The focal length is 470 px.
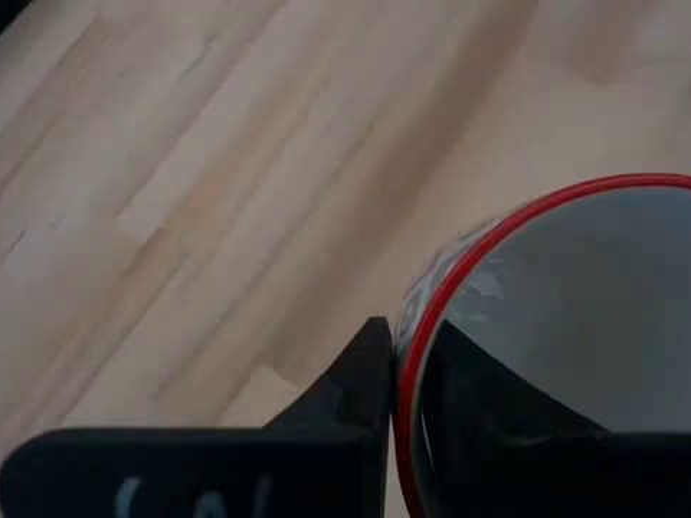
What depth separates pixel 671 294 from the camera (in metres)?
0.123

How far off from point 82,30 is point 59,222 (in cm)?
12.5

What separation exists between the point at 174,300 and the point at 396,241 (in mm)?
134

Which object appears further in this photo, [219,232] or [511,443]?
[219,232]

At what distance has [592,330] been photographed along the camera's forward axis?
0.442 feet

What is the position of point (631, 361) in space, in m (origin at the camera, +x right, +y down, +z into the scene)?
(0.084, 0.030, 0.132)

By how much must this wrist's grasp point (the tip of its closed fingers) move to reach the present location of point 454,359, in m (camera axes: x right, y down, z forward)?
(0.004, -0.002, -0.027)

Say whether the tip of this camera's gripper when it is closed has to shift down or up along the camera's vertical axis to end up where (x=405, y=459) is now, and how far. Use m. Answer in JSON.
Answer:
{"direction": "down", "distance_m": 0.017}

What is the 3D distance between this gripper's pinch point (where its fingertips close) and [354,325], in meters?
0.164

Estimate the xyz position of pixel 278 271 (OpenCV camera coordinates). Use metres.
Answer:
(-0.039, 0.007, 0.277)

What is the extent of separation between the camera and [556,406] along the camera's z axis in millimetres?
65

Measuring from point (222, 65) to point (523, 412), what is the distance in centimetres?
29.5

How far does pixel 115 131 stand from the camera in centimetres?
29.1

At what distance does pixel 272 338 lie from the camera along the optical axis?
0.270 m

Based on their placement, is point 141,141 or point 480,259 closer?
point 480,259

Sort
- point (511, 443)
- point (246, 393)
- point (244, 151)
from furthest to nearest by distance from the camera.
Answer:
1. point (244, 151)
2. point (246, 393)
3. point (511, 443)

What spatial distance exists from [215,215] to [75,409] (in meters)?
0.132

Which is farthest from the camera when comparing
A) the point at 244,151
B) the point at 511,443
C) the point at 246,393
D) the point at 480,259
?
the point at 244,151

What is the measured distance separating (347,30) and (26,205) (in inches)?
8.80

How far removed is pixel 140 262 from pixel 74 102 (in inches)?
4.34

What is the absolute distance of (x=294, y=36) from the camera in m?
0.303

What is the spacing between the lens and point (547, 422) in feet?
0.197

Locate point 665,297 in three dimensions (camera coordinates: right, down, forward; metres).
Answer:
(0.089, 0.011, 0.124)

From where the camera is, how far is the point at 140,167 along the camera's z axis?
287mm

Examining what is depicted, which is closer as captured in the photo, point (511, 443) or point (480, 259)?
point (511, 443)

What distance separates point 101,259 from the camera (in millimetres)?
277

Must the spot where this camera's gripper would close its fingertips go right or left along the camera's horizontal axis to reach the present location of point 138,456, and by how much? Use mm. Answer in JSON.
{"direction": "left", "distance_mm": 31}
